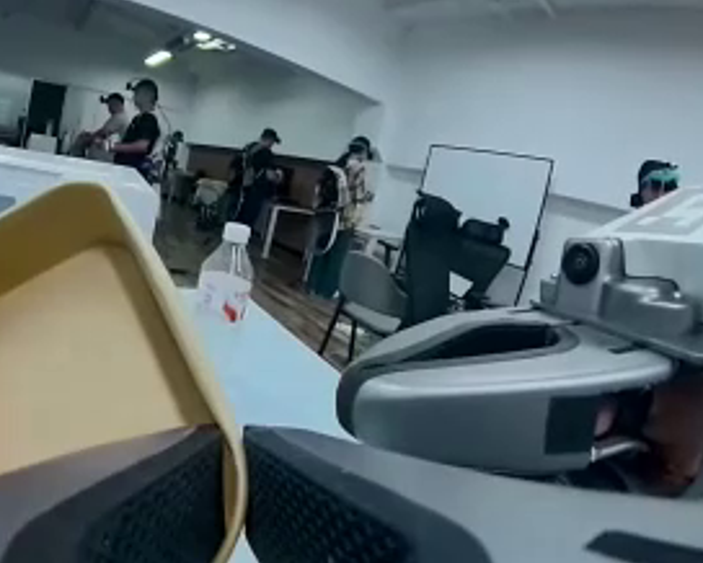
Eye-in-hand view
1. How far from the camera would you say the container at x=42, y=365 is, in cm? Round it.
12 cm.
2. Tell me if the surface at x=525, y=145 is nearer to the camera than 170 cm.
No.
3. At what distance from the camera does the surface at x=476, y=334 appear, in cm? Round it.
16 cm.
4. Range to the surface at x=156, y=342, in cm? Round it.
13 cm.
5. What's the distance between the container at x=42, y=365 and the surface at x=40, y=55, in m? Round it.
5.24 m.
